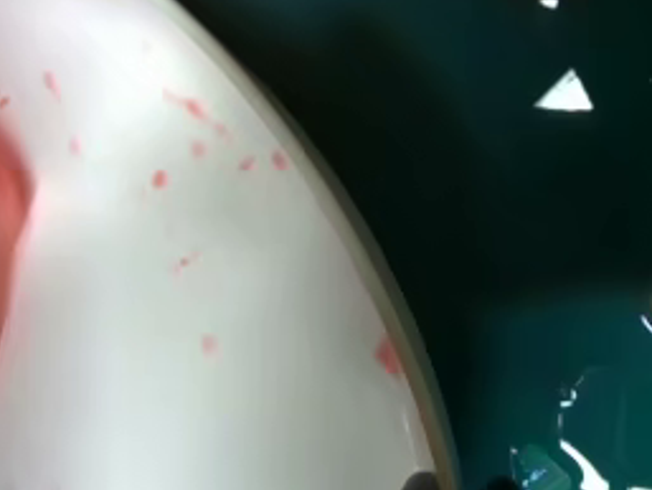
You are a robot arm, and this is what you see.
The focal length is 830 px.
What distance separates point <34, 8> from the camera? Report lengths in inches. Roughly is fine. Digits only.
5
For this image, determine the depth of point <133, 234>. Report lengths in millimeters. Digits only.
124
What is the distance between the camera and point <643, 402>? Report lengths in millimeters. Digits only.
114
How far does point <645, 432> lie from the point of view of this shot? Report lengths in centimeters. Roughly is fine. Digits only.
12
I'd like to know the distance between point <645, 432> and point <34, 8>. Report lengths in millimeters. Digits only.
105
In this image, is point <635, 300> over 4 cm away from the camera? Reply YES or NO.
YES
